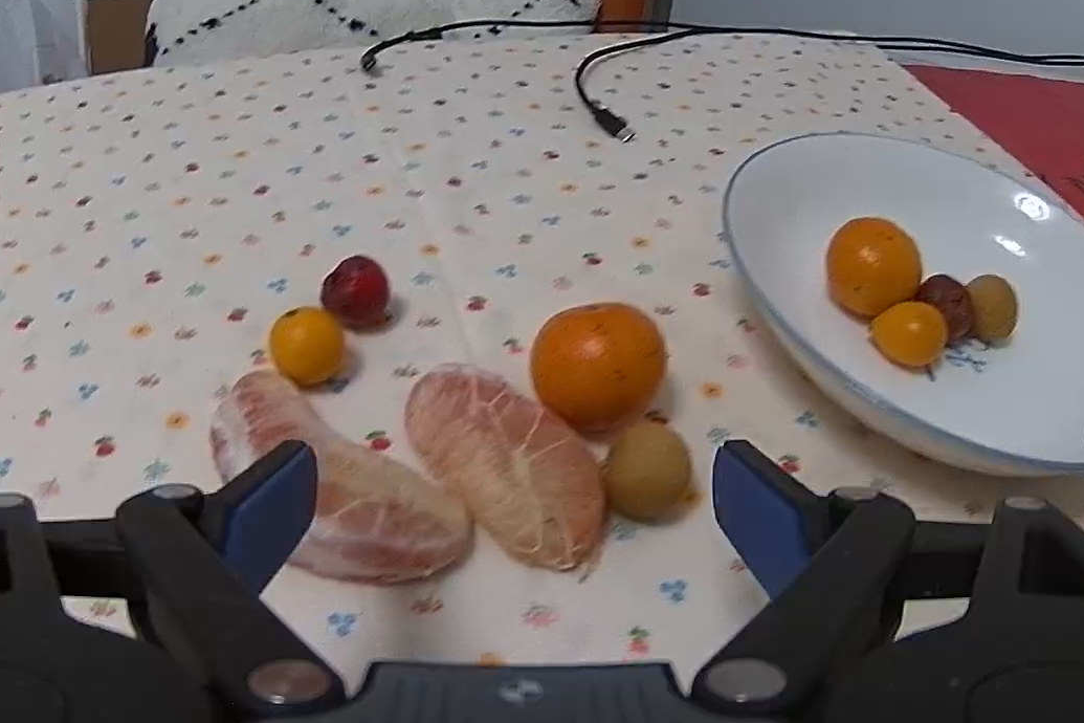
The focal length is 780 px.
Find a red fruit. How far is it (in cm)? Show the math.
Location: (355, 293)
Edge pixels: (332, 270), (385, 314)
Size in the image = √((385 - 332)² + (314 - 270)²) = 69 px
Actual size ≈ 2.4 cm
Distance from the camera = focal length · actual size / size in the image = 780 · 2.4 / 69 = 27.1 cm
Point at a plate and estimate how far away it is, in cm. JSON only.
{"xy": [1012, 408], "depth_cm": 25.2}
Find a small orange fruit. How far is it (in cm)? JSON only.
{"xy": [872, 265], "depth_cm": 27.1}
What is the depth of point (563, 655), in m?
0.179
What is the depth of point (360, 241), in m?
0.315
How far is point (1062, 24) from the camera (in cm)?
81.0
